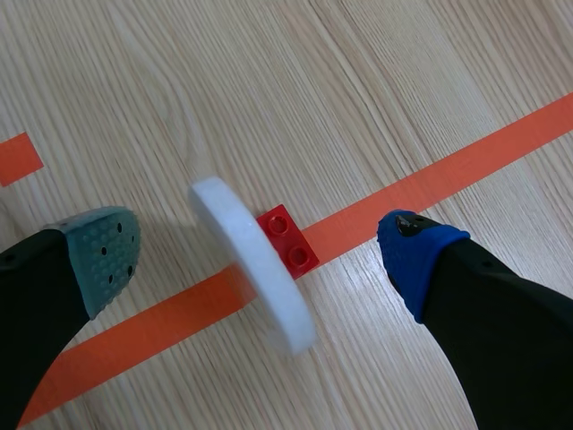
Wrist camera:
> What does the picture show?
An open gripper with one teal and one blue fingertip is over a wood-grain surface with orange-red strips, a small red toy brick and a blurry white object.
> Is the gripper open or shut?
The gripper is open, with its two fingers spread apart.
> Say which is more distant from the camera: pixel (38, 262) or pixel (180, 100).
pixel (180, 100)
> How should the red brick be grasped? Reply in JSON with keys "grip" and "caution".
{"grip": "close the fingers gently on two opposite sides of the brick", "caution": "avoid bumping the white object right beside it"}
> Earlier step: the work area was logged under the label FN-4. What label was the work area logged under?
The work area was logged under the label FN-4.
